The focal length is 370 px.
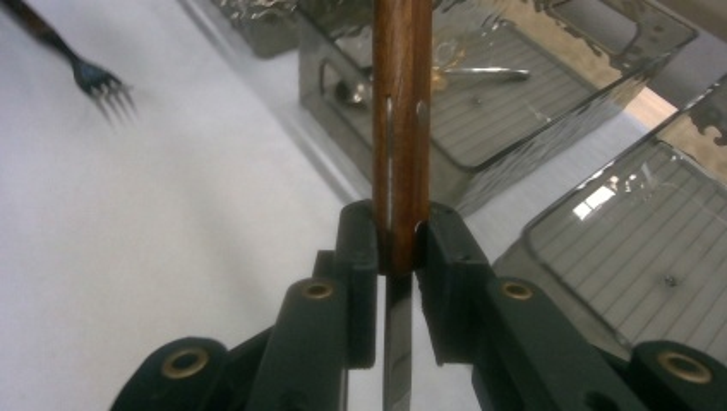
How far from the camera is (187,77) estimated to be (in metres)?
0.283

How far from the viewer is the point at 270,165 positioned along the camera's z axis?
251 millimetres

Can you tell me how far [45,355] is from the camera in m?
0.175

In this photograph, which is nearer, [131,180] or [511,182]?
[131,180]

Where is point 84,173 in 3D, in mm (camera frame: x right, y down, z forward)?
(-171, -20, 228)

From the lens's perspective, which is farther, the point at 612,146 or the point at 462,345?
the point at 612,146

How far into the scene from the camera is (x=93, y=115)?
252mm

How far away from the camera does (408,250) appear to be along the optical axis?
0.300 feet

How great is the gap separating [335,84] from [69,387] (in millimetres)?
206

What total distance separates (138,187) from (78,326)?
0.084 meters

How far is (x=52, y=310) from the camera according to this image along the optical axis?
0.185 meters

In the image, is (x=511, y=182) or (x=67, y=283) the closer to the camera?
(x=67, y=283)

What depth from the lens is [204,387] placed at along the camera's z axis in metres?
0.051

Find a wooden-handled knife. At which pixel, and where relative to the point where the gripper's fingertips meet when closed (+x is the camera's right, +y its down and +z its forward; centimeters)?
[400, 129], offset (0.0, -2.4, -2.6)

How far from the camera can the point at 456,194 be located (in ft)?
0.625

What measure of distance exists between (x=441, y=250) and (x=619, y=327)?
21.0 centimetres

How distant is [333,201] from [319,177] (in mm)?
21

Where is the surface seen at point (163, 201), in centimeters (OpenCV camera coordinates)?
(-12.1, -0.3, 22.6)
